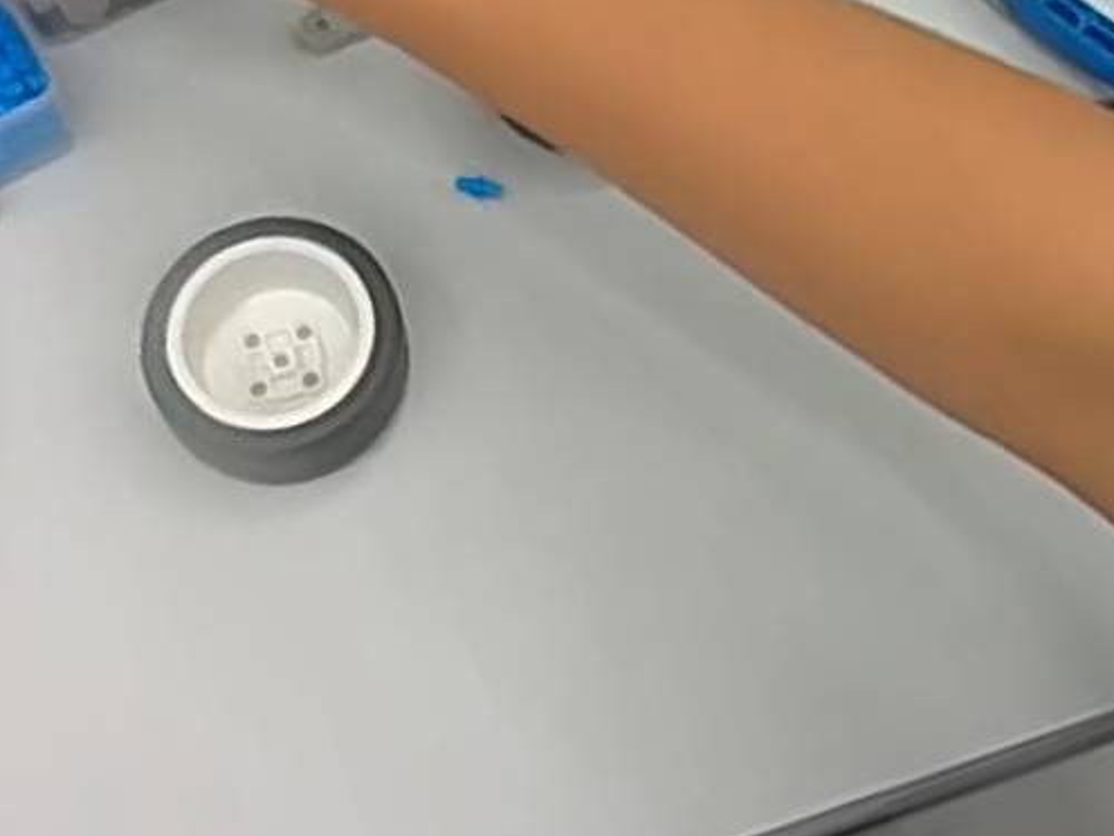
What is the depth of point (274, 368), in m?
0.38
